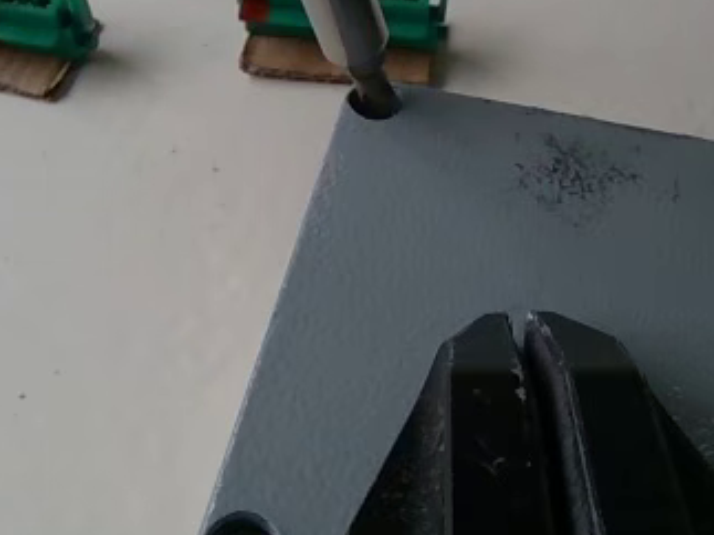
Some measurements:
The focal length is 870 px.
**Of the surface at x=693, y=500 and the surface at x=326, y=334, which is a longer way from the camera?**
the surface at x=326, y=334

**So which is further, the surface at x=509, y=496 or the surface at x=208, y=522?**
the surface at x=208, y=522

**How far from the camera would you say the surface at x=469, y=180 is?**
12.1cm

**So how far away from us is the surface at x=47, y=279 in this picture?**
17.8cm

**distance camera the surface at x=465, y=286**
11.1cm

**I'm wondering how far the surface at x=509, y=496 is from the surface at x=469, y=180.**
6.4cm

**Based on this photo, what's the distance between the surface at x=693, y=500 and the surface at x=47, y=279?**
14.2cm

